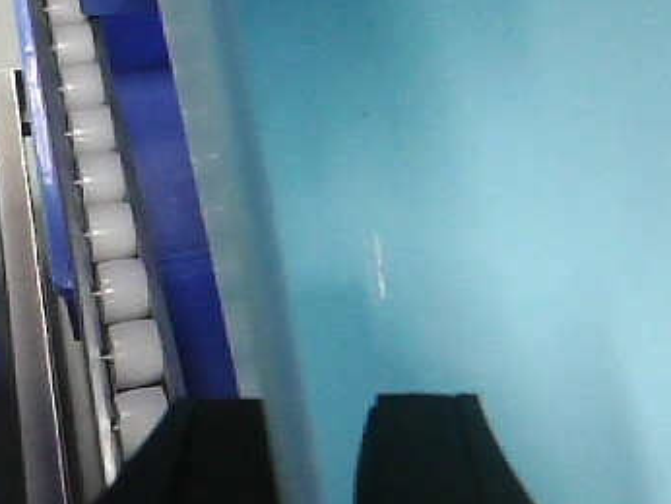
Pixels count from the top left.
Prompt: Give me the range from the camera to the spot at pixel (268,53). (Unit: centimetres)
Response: 22 centimetres.

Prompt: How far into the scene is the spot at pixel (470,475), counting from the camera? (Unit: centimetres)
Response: 9 centimetres.

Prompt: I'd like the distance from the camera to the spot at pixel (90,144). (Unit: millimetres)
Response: 510 millimetres.

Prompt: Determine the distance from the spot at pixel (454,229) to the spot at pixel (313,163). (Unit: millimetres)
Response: 35 millimetres.

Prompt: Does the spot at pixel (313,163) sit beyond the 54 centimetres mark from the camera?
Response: No.

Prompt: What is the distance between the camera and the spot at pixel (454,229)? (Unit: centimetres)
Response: 21 centimetres.

